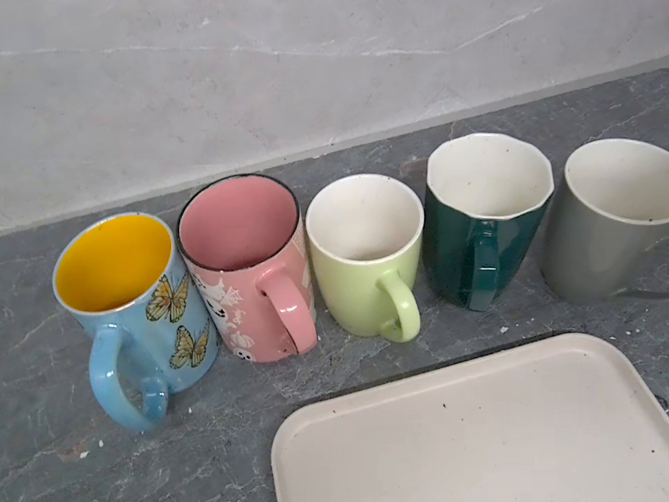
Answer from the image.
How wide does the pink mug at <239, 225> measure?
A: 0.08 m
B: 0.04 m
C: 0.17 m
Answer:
A
